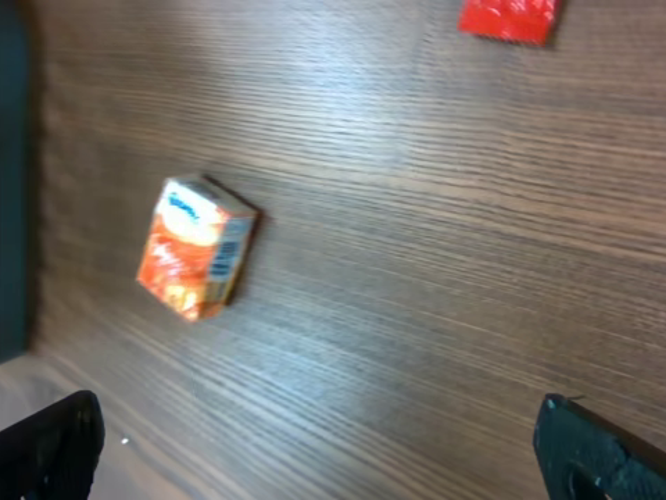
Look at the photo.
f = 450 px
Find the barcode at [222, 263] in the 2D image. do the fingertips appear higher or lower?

lower

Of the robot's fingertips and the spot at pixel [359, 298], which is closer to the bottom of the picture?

the robot's fingertips

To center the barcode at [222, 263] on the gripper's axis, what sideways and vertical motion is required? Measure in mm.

left: 55 mm, down: 41 mm

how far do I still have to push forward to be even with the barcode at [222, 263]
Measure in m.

0.155 m

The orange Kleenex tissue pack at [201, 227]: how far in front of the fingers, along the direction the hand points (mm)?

151 mm

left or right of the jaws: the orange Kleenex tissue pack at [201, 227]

left

